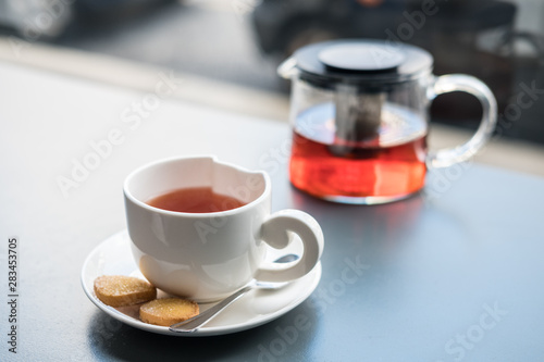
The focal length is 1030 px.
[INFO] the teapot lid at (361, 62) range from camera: 82.6 centimeters
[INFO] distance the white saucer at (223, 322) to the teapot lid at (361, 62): 26.1 centimeters
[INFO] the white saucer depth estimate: 67.6 centimeters
